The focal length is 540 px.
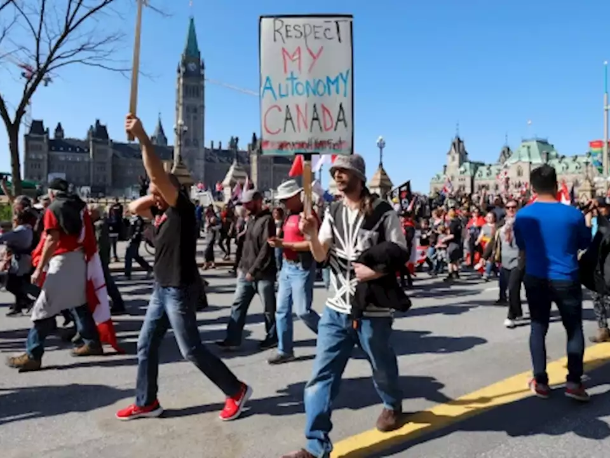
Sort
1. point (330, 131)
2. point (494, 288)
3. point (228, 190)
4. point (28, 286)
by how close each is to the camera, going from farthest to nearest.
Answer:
point (228, 190) > point (494, 288) > point (28, 286) > point (330, 131)

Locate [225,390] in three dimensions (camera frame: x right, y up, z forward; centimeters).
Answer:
(-60, -120, 401)

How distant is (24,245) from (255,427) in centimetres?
484

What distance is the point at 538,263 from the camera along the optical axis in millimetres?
4466

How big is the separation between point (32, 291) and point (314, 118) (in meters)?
5.40

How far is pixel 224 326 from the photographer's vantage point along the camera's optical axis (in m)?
7.61

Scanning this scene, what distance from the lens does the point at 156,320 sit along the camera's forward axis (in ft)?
13.1

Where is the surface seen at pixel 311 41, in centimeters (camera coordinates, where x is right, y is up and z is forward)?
(5, 139, 400)

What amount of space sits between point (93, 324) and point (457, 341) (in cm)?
422

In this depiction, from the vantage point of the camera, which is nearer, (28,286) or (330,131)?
(330,131)

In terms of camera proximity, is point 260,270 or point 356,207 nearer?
point 356,207

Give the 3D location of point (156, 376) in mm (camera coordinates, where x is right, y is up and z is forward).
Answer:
(-1116, -1106, 4019)

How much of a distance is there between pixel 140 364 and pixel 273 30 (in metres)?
2.70

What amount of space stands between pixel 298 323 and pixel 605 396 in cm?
415

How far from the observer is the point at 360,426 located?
3850mm

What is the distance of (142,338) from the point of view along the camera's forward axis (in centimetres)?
400

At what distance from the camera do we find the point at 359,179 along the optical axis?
3.43 meters

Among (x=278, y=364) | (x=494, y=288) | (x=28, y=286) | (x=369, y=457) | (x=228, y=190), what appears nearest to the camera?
(x=369, y=457)

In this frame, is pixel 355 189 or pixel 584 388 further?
pixel 584 388

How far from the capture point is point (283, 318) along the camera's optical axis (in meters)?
5.71

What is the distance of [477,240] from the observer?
1408 centimetres

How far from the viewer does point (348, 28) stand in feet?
13.3

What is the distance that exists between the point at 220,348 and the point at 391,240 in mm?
3483
